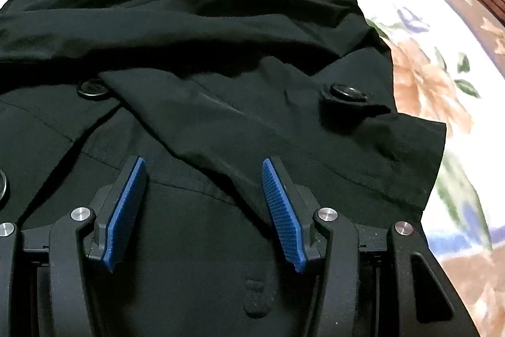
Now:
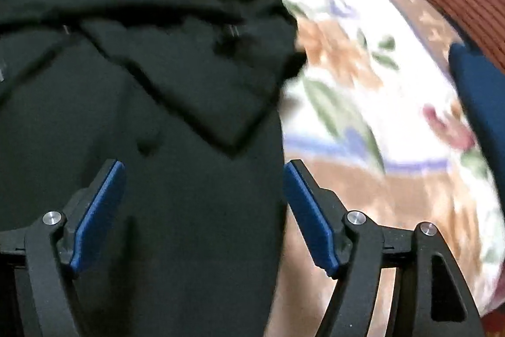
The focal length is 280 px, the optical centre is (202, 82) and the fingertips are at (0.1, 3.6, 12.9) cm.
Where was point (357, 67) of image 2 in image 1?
[449, 104]
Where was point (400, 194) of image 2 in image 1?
[501, 270]
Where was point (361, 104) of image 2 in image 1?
[462, 158]
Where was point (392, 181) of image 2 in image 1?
[496, 256]
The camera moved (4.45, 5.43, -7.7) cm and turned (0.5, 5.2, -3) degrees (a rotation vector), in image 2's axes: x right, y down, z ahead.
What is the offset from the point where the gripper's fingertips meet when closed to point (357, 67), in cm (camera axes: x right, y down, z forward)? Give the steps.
In image 1: (449, 104)
Lens distortion: too large to triangulate
Estimated depth ≈ 28.3 cm
Right of the camera ≈ 17.6 cm
Down from the camera ≈ -1.7 cm
Offset = (right, down, depth) − fingertips = (17.6, -1.7, 28.3) − (0.1, 3.6, 12.9) = (17.5, -5.3, 15.4) cm
Would closing now pinch that exact spot? no
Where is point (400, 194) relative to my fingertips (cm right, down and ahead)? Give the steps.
In image 1: (501, 270)
Lens distortion: too large to triangulate
Estimated depth ≈ 15.0 cm
Right of the camera ≈ 14.1 cm
Down from the camera ≈ 8.0 cm
Offset = (right, down, depth) − fingertips = (14.1, 8.0, 15.0) − (0.1, 3.6, 12.9) = (14.0, 4.4, 2.1) cm
Would closing now pinch that exact spot? no
